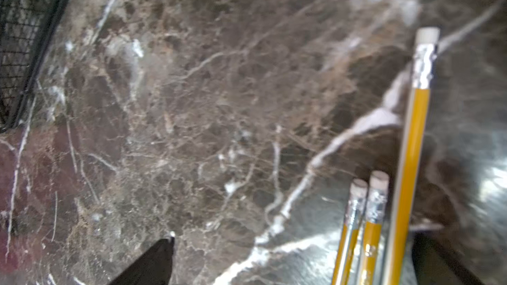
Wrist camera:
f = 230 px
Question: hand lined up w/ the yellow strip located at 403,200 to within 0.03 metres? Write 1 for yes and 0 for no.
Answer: 0

